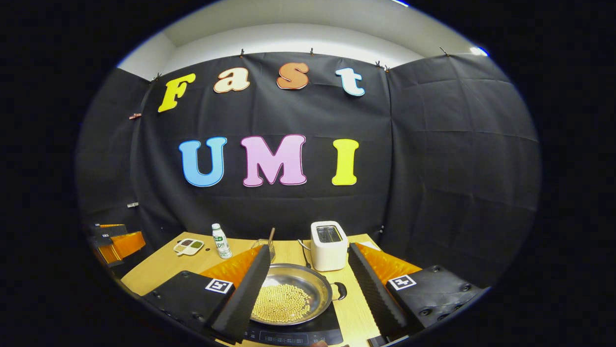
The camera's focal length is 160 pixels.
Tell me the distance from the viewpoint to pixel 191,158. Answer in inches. ~30.7 in
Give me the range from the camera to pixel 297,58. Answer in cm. ~85.9 cm
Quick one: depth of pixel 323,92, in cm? ~89.7 cm
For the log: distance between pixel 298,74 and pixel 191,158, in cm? ~92.8 cm
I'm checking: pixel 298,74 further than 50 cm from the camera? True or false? True
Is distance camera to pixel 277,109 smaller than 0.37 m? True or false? False
